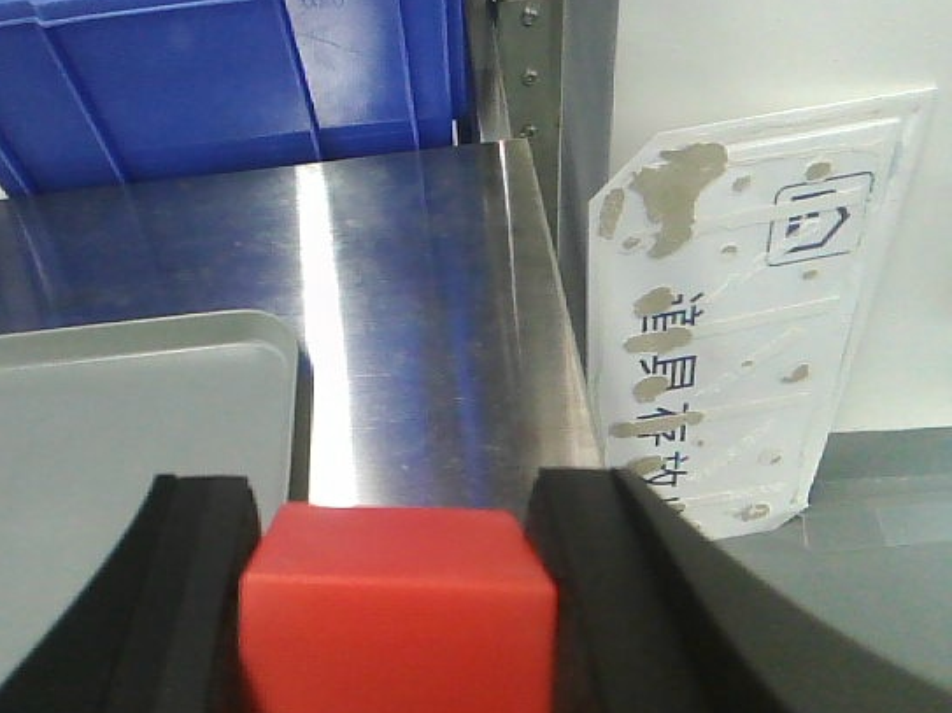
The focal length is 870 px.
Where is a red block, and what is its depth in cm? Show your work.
Pixel: (397, 628)
Edges: (241, 625), (554, 625)
Size in the image = 554 − 241 = 313 px
Actual size ≈ 3.2 cm
Depth = focal length × actual size / size in the image = 870 × 3.2 / 313 = 8.9 cm
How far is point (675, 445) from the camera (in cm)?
106.8
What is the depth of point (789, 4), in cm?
72.1
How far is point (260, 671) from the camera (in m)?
0.090
